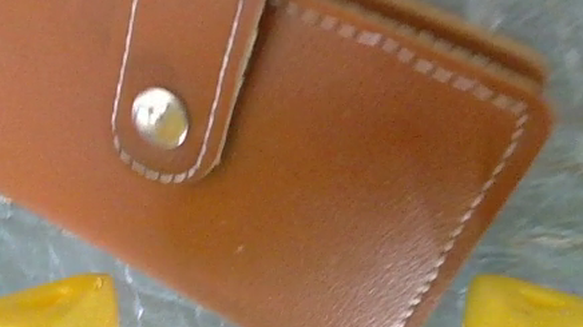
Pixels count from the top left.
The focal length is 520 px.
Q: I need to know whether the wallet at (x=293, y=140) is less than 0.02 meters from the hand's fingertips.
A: no
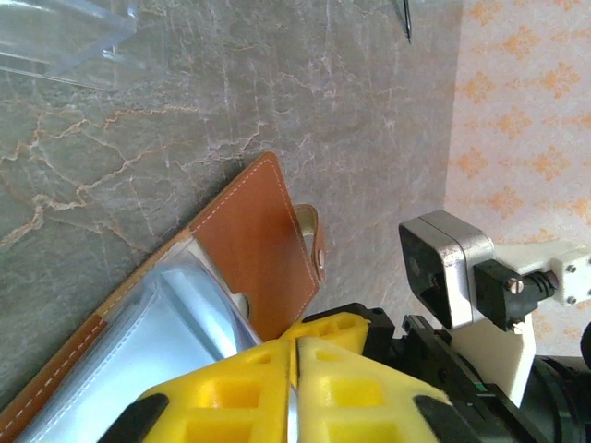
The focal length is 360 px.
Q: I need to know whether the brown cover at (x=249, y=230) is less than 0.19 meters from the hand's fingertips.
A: yes
